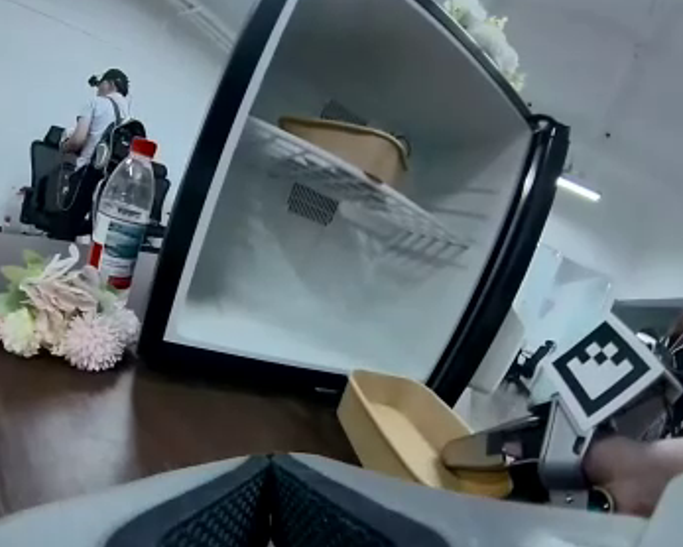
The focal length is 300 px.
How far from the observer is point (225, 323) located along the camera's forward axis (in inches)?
12.39

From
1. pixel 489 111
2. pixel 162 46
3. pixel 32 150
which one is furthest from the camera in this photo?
pixel 162 46

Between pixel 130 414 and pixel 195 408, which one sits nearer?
pixel 130 414

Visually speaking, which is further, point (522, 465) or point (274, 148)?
point (274, 148)

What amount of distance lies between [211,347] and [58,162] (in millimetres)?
2625

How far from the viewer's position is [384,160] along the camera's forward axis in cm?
33.5

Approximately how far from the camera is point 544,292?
4.297m

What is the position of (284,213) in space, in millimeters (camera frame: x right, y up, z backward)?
(-91, 100, -481)

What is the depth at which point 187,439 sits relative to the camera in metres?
0.192

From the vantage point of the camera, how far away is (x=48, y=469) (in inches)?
3.91

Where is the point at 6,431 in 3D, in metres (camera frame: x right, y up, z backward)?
(-0.210, -0.099, -0.098)

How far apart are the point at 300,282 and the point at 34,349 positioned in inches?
16.09

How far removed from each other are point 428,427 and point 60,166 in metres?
2.728

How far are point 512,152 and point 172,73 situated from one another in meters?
3.407

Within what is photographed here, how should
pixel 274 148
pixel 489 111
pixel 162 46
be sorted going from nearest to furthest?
pixel 274 148 → pixel 489 111 → pixel 162 46

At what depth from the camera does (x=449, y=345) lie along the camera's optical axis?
44.3 centimetres

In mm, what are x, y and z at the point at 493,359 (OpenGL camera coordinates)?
(241, -127, -447)

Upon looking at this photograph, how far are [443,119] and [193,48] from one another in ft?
11.381

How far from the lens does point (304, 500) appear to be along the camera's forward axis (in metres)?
0.078

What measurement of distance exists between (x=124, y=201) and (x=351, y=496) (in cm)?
37.0

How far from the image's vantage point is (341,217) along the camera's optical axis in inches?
21.15

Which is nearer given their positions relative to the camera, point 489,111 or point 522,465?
point 522,465

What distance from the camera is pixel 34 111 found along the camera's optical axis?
5.186 feet
